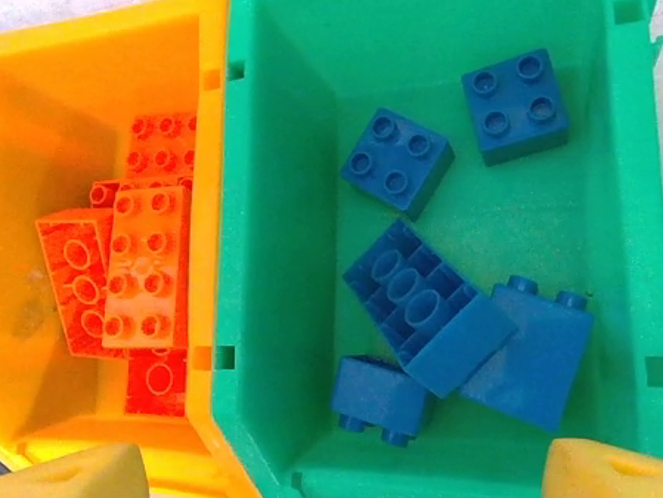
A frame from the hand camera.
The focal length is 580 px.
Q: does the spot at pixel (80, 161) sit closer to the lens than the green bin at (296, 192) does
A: no
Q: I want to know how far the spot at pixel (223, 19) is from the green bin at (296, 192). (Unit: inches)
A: 2.4 inches
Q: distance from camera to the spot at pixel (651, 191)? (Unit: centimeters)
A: 13.6 centimeters
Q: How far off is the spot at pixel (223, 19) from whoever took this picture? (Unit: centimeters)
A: 19.0 centimeters
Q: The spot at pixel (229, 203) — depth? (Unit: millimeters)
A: 176 millimeters
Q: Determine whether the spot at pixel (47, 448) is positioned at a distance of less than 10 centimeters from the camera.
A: no
